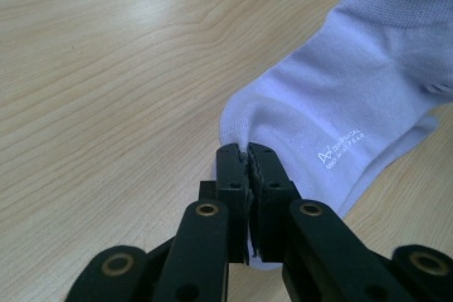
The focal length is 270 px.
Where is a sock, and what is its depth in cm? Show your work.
Pixel: (334, 103)
Opposite edges: (310, 39), (400, 136)
Apparent size = √((400 - 310)² + (136 - 39)²) = 132 px
Actual size ≈ 8.0 cm
Distance from the camera = focal length × actual size / apparent size = 270 × 8.0 / 132 = 16.4 cm
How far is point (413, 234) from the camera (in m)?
0.17
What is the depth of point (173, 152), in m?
0.17
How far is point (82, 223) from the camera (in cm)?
14.8
